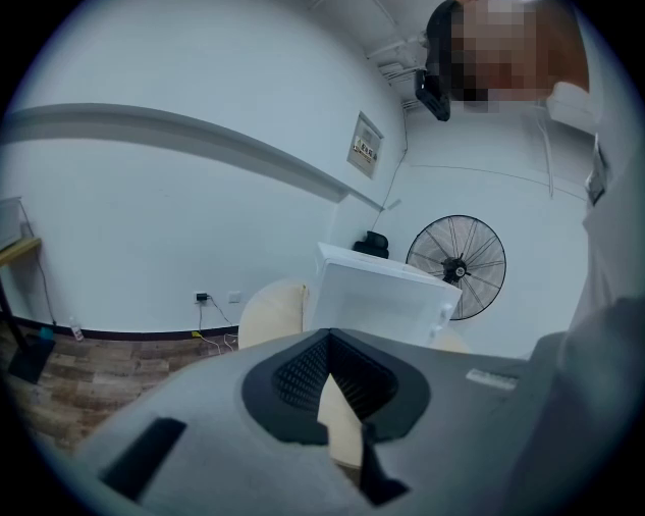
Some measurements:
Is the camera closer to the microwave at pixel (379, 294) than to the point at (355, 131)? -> yes
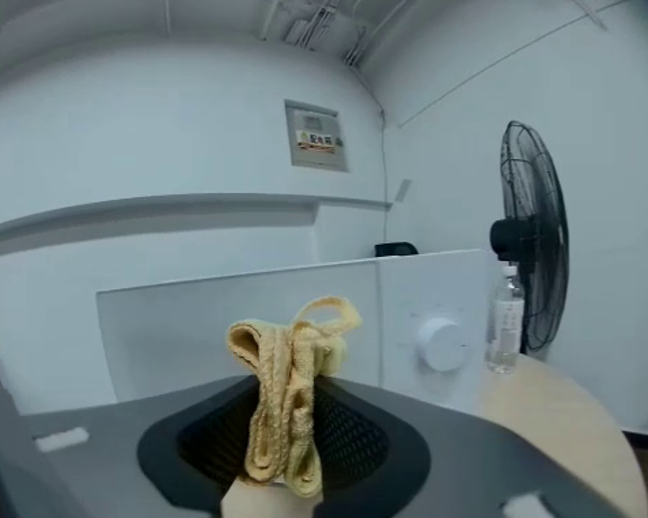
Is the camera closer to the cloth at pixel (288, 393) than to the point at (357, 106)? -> yes
